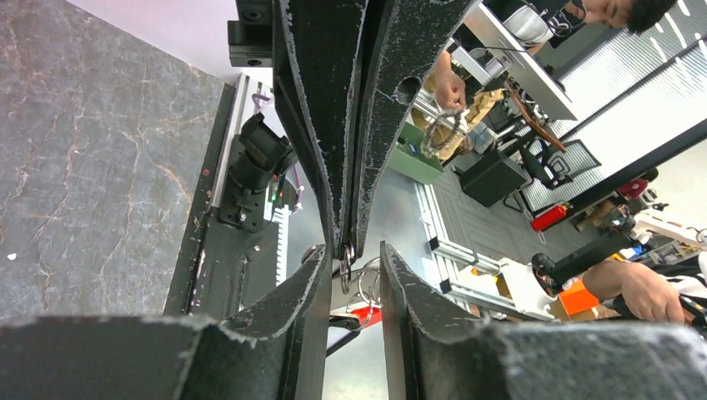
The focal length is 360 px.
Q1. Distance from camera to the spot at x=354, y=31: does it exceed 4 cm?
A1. yep

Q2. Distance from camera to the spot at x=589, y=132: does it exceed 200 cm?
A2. yep

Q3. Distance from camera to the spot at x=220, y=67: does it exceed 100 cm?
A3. nope

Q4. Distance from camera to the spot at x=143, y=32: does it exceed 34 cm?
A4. yep

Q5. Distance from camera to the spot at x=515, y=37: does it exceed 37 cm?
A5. yep

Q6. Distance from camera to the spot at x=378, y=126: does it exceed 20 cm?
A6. nope

